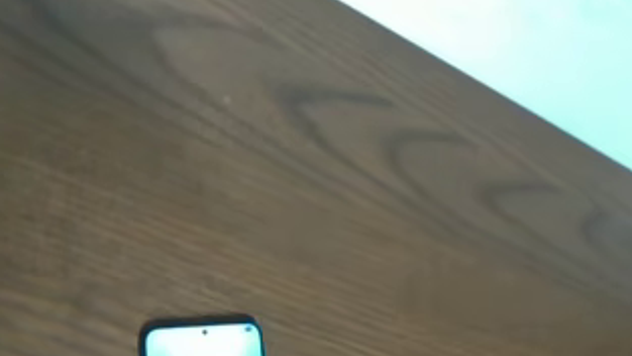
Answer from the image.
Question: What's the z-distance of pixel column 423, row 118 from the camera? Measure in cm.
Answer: approximately 54.6 cm

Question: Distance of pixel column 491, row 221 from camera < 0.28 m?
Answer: no

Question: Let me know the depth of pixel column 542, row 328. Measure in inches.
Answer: approximately 21.8 in

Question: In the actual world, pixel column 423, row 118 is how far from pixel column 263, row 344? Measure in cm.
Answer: approximately 24.2 cm

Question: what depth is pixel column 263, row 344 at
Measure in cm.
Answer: approximately 39.6 cm

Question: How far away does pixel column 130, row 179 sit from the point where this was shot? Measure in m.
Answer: approximately 0.379 m

